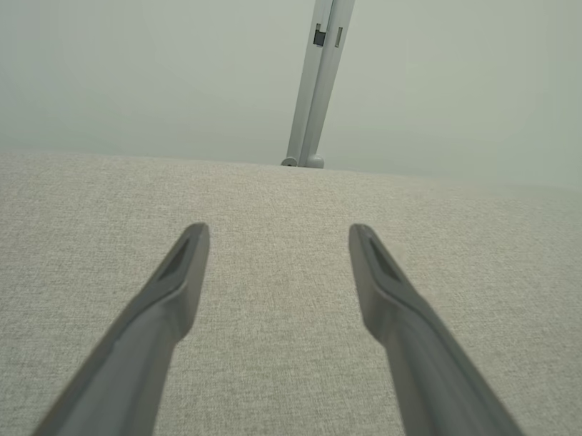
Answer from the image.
> In terms of distance to the camera, which is greater: the surface at (320, 204) or the surface at (483, 352)?
the surface at (320, 204)
> please estimate depth for the surface at (574, 269)
0.341m
> How long would a straight line from the surface at (574, 269) to the surface at (238, 310) be?
0.326m
